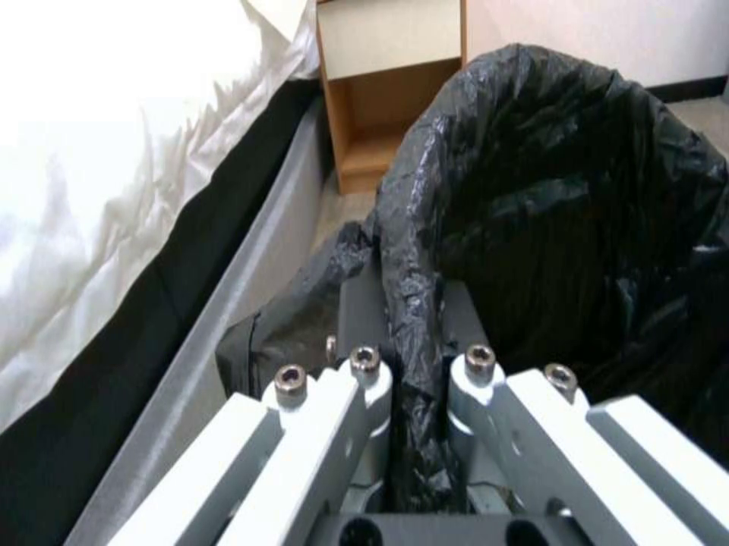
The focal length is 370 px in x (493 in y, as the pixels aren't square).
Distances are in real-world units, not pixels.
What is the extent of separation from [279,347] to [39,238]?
0.261 meters

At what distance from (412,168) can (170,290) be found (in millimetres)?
491

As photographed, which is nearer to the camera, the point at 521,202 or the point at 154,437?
the point at 521,202

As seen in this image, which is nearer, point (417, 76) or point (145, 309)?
point (145, 309)

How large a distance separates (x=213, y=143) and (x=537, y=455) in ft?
1.829

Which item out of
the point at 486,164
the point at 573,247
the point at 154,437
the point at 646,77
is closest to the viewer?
the point at 486,164

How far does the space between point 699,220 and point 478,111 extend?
110 mm

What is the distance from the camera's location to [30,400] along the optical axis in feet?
0.984

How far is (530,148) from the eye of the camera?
16.0 cm

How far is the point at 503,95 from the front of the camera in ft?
0.465

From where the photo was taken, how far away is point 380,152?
1190mm

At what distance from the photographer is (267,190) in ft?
2.743

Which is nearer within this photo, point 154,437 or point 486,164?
point 486,164

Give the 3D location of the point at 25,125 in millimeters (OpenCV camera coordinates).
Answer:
(-268, -88, 292)

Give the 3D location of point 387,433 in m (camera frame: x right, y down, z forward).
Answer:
(0.007, 0.032, 0.098)

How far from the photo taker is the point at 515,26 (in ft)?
3.811

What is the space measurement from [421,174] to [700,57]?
4.942 feet

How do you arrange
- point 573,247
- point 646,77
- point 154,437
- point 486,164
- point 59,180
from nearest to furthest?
point 486,164, point 573,247, point 59,180, point 154,437, point 646,77

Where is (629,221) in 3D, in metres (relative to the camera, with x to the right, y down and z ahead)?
(0.130, -0.019, 0.178)

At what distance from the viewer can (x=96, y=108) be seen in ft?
1.155

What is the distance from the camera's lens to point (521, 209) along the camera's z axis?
6.89 inches

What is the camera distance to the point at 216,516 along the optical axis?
2.65 inches

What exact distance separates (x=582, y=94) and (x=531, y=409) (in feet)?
0.402
